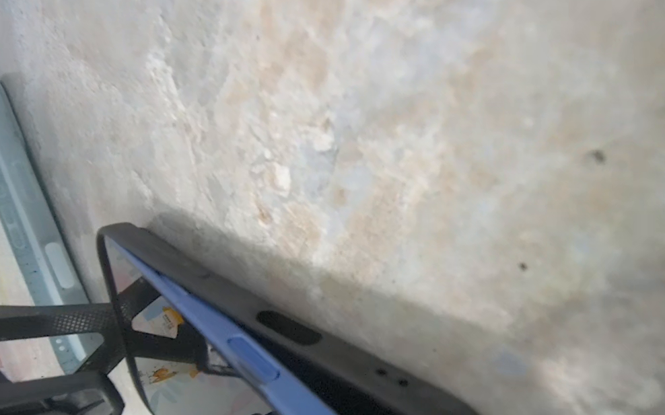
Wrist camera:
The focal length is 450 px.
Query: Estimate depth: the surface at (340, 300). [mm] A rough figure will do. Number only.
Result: 98
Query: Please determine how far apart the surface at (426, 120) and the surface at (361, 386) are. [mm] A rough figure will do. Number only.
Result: 47
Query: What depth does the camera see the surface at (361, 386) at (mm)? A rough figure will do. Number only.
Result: 83
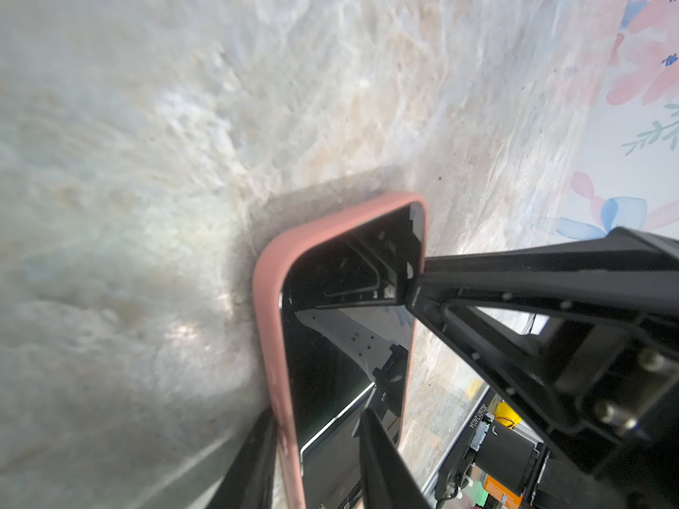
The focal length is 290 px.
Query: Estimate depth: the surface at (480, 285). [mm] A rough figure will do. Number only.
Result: 103
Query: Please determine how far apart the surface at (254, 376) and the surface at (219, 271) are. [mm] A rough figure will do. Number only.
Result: 35
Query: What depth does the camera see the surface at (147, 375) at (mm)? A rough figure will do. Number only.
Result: 60
